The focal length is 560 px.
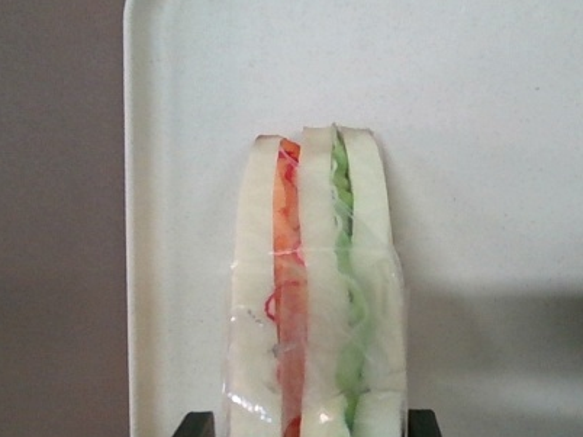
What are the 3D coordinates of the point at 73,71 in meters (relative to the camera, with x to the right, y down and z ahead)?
(-0.092, -0.062, 0.249)

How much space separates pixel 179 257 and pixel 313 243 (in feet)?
0.328

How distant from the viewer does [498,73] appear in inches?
7.78

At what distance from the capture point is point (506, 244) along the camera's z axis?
19.9 cm

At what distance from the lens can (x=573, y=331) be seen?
19.4cm

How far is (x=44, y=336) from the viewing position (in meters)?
0.260

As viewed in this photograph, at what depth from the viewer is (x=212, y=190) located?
230 mm

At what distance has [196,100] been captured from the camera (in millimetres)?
230

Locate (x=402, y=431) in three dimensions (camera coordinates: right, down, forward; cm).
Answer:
(2.7, 5.2, 13.4)

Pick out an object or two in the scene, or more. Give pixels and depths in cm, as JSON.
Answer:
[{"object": "sandwich", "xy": [315, 352], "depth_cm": 13.9}, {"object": "cream-beige tray", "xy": [573, 89], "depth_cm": 19.1}]

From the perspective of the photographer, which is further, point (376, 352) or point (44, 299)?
point (44, 299)

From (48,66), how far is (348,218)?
16.7 cm

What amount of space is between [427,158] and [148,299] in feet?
0.410

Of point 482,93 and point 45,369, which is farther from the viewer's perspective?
point 45,369

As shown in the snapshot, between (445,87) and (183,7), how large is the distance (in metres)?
0.109

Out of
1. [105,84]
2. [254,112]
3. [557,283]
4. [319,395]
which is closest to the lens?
[319,395]

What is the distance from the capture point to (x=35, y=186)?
25.7 cm

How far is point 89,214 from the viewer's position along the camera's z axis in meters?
0.250
